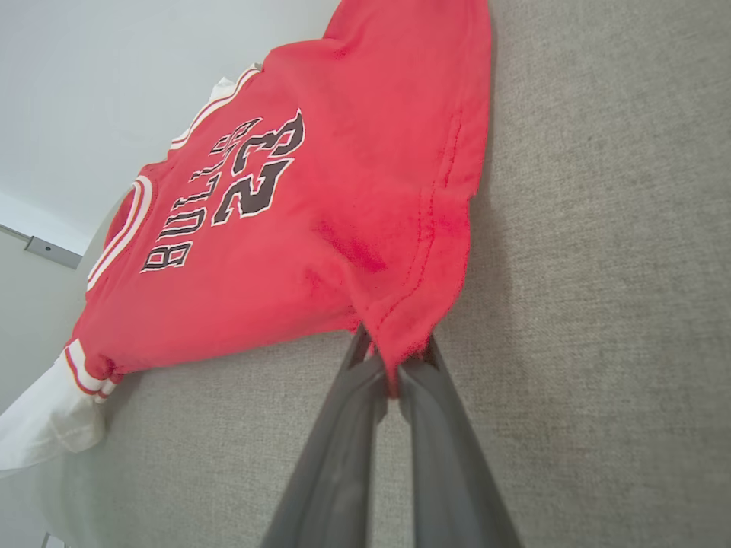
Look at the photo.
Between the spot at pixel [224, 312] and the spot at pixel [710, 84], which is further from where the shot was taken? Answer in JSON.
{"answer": "spot at pixel [224, 312]"}
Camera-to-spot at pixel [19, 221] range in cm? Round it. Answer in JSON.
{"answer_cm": 105}
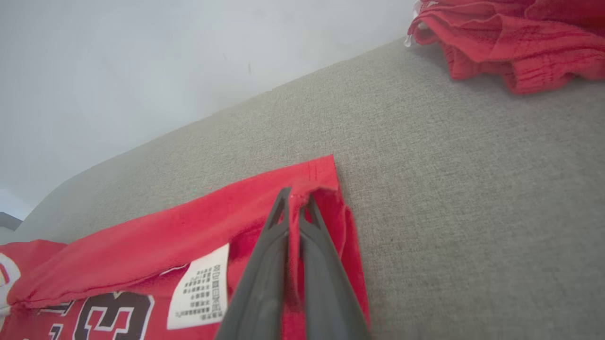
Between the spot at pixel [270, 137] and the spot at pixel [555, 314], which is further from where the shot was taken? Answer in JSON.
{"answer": "spot at pixel [270, 137]"}
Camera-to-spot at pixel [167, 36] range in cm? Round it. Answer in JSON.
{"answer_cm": 43}
